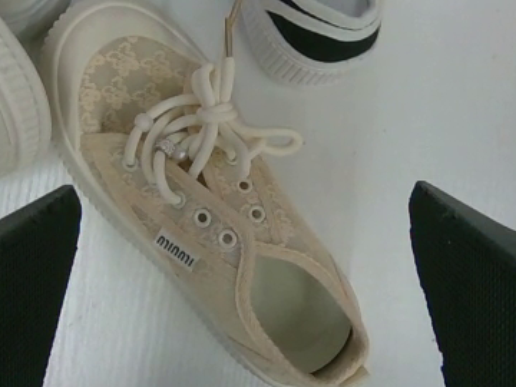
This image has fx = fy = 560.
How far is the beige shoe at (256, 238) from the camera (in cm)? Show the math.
Physical size ≈ 22.9 cm
Edge pixels: (64, 16), (363, 362)
Size in pixels = √((363 − 64)² + (362 − 16)²) = 457 px
Depth = focal length × physical size ÷ size in pixels = 560 × 22.9 ÷ 457 = 28.1 cm
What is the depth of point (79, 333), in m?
0.322
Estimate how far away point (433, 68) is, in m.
0.383
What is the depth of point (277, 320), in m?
0.288
